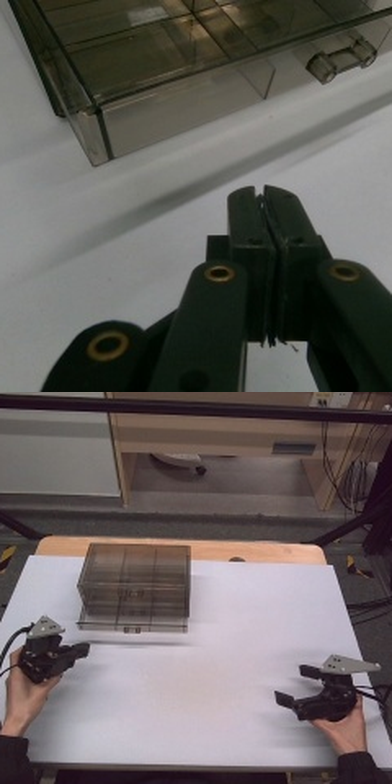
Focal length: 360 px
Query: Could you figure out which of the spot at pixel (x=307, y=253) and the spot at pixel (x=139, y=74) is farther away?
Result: the spot at pixel (x=139, y=74)
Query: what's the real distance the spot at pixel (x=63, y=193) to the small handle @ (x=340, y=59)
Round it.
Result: 14 cm
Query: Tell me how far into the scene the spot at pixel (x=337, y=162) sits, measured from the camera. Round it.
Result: 19 cm
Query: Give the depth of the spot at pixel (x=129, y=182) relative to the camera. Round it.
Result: 17 cm
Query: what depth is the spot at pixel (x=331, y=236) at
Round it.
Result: 16 cm
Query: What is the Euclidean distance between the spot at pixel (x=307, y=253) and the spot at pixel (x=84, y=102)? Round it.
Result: 9 cm
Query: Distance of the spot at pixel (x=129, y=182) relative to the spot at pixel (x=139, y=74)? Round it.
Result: 7 cm
